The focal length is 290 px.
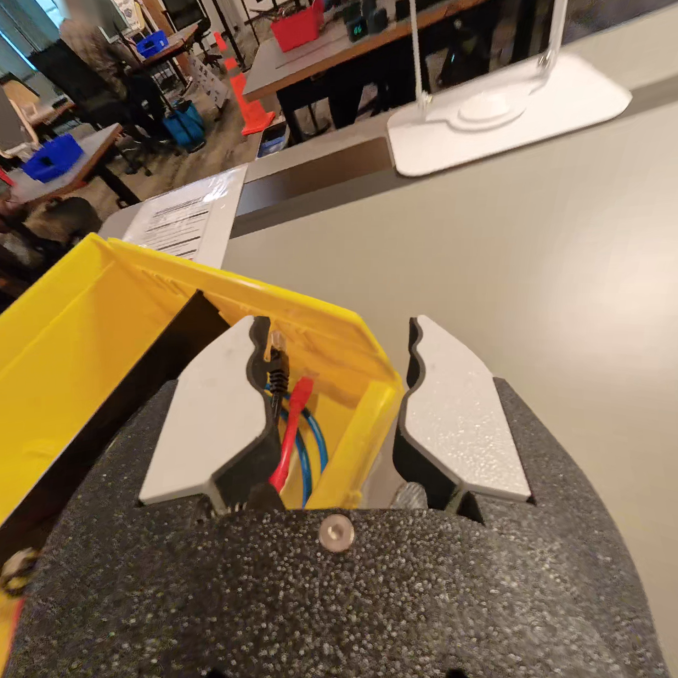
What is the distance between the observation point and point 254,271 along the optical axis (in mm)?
328

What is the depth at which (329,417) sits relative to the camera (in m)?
0.200

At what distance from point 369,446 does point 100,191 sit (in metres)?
4.772

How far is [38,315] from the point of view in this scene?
0.753ft

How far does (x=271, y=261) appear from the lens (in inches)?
12.90

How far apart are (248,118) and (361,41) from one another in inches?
88.22

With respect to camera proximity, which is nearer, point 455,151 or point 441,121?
point 455,151

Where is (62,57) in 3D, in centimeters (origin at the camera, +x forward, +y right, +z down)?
(240.7, -232.5, -236.5)

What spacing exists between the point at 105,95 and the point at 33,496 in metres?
4.027

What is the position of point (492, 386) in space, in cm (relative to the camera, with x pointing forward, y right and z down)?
(8.6, 4.6, 1.4)

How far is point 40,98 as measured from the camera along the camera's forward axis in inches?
135.59

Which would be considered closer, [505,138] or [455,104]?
[505,138]

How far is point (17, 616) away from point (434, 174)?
465 mm

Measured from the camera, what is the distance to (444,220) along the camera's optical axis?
0.278 meters

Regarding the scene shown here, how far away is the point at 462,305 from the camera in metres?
0.226

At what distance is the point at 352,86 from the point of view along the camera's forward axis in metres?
1.338

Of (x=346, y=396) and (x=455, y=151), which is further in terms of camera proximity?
(x=455, y=151)
